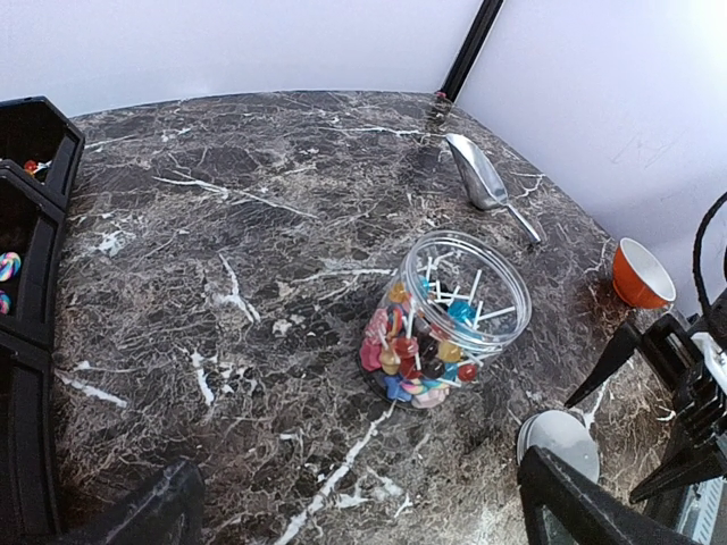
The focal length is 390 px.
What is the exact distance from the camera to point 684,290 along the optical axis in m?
0.557

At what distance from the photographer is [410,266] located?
228 millimetres

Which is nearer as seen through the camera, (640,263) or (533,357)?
(533,357)

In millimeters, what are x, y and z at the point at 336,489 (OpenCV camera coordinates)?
(-10, 131, 212)

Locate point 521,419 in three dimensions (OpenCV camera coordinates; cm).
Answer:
(13.8, 11.9, 28.6)

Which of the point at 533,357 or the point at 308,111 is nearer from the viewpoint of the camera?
the point at 533,357

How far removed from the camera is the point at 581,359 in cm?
35.7

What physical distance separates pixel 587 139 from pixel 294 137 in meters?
0.570

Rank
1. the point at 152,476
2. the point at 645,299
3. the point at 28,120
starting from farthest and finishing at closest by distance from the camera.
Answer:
the point at 645,299 > the point at 28,120 > the point at 152,476

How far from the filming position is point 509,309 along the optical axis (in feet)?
0.781

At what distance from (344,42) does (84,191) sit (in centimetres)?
48.8

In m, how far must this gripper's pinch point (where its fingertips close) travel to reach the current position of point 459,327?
0.137

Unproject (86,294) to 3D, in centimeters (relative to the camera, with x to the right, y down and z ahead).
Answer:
(-19.6, 1.5, 24.0)

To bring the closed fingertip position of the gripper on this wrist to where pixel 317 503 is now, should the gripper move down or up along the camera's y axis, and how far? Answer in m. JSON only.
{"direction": "down", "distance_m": 0.082}

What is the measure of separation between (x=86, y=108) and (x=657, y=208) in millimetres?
941

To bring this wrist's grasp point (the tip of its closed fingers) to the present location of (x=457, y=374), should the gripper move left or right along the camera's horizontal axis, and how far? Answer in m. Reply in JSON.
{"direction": "right", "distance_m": 0.065}

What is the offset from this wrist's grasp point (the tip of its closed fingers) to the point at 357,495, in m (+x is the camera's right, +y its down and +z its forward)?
(0.000, 0.081, 0.121)

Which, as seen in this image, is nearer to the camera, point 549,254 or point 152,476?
point 152,476

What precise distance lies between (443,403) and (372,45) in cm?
61.9

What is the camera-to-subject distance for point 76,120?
1.199 feet

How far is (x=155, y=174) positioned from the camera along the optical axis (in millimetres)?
345

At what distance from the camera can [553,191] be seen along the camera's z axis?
62.7cm

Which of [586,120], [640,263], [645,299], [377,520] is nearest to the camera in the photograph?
[377,520]

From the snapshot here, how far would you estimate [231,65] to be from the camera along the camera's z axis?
0.499 m

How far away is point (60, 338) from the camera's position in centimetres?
21.2

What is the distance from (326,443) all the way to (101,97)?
0.497m

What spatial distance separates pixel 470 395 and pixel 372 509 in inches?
4.85
